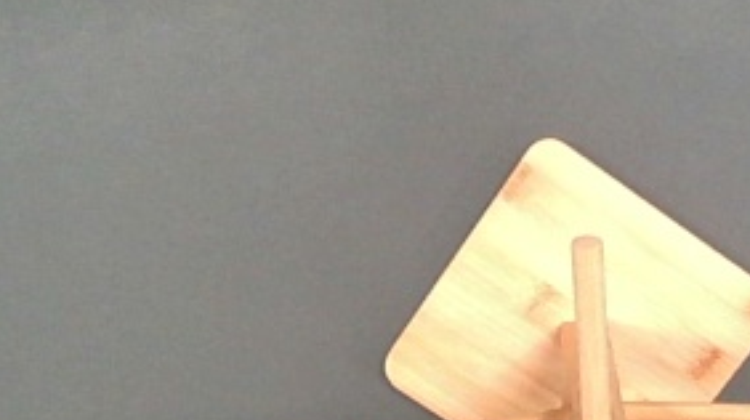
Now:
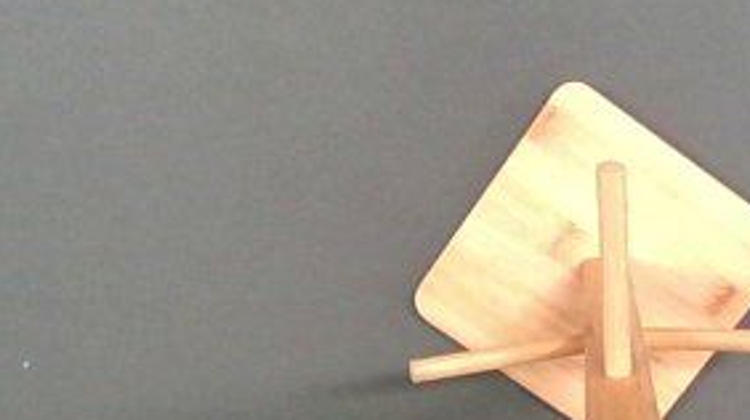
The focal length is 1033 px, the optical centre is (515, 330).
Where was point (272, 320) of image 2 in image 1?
[235, 389]
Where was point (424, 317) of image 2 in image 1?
[394, 385]
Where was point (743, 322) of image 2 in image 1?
[729, 388]
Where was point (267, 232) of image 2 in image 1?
[228, 297]
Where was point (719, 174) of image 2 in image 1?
[701, 232]
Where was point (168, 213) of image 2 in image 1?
[125, 279]
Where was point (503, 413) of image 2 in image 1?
out of view
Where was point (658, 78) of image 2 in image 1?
[636, 134]
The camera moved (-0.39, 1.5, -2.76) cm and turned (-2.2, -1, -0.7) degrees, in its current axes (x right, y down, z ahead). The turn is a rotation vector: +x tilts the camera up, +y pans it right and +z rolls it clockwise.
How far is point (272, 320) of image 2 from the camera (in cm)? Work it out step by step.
In image 1: (235, 389)
Lens distortion: small
Without the rotation = (235, 389) rotated by (2.2, 1, 0.7) degrees = (254, 346)
Disparity in y = 346 − 320 = 26 px
Pixels from centre = 346 − 330 = 16 px
Depth = (focal length × move down − pixels from centre × move ahead) ÷ disparity = (1033 × 1.5 − 16 × (-2.76)) ÷ 26 = (1549.5 − (-44.16)) ÷ 26 = 1593.66 ÷ 26 = 61.3 cm
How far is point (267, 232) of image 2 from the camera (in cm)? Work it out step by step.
In image 1: (228, 297)
Lens distortion: small
Without the rotation = (228, 297) rotated by (2.2, 1, 0.7) degrees = (247, 254)
Disparity in y = 254 − 232 = 22 px
Pixels from centre = 254 − 330 = -76 px
Depth = (focal length × move down − pixels from centre × move ahead) ÷ disparity = (1033 × 1.5 − (-76) × (-2.76)) ÷ 22 = (1549.5 − 209.76) ÷ 22 = 1339.74 ÷ 22 = 60.9 cm
